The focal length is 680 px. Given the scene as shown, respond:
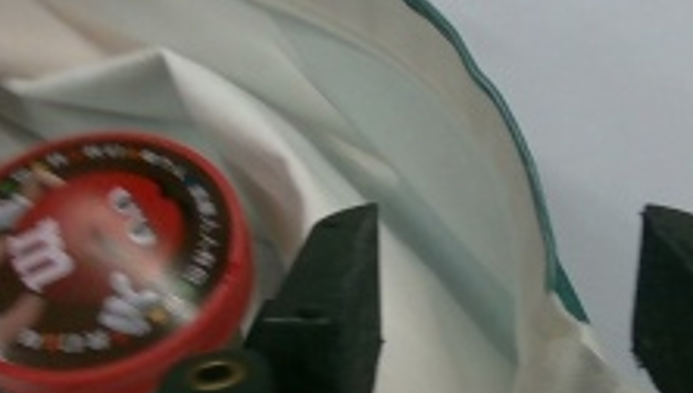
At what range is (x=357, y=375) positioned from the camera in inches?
3.17

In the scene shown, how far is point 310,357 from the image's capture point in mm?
73

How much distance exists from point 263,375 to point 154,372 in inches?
3.21

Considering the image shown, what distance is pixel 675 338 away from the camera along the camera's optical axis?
8.2 cm

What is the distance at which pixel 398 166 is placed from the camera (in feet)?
0.676

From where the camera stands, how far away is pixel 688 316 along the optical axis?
0.259ft

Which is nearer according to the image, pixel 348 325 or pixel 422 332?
pixel 348 325

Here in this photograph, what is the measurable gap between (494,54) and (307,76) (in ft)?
0.400

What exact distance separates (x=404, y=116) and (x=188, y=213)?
0.219ft

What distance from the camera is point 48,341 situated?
142 millimetres

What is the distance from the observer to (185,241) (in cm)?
15.5

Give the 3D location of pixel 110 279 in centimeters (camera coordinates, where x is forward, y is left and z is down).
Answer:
(14.9, 4.8, 1.7)

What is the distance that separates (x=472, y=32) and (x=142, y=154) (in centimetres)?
19.0

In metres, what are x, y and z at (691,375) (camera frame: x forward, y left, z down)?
(0.079, -0.043, 0.022)

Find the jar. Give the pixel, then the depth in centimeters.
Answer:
(88, 269), 15.0 centimeters

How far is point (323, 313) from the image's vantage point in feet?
0.245

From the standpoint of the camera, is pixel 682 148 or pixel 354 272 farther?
pixel 682 148

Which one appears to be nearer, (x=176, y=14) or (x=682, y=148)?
(x=176, y=14)
